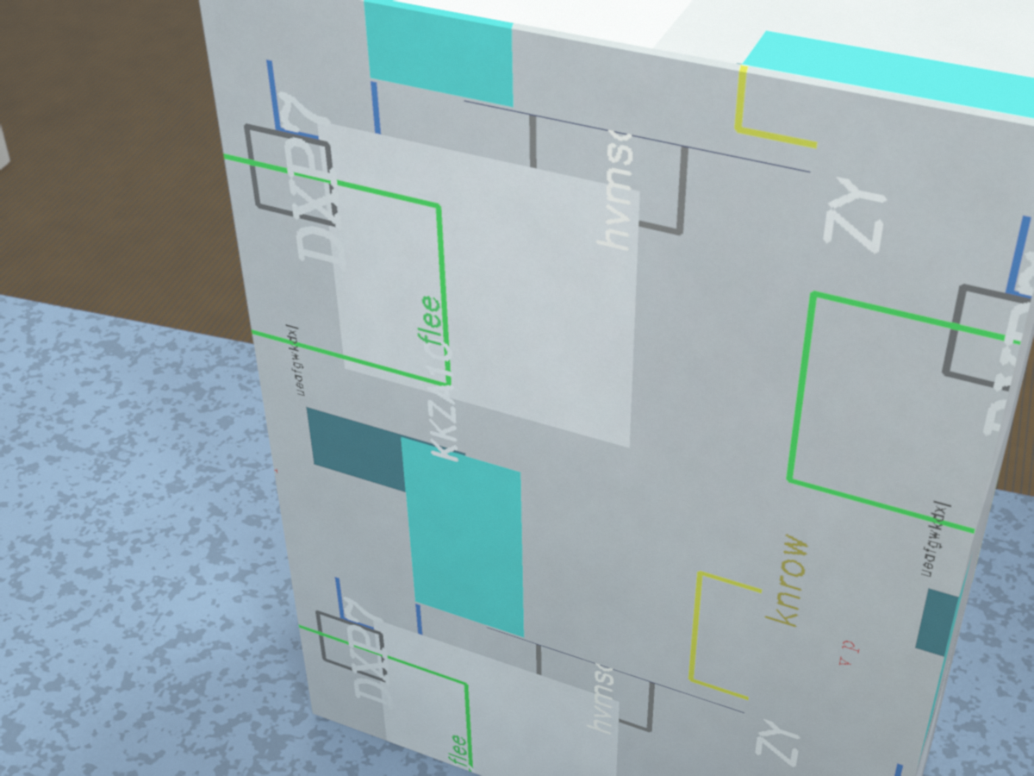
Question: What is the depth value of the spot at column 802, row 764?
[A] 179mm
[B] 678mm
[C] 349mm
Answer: C

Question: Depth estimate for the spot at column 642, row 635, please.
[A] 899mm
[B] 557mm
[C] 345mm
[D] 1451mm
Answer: C

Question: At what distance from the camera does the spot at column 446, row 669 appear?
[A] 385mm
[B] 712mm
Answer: A

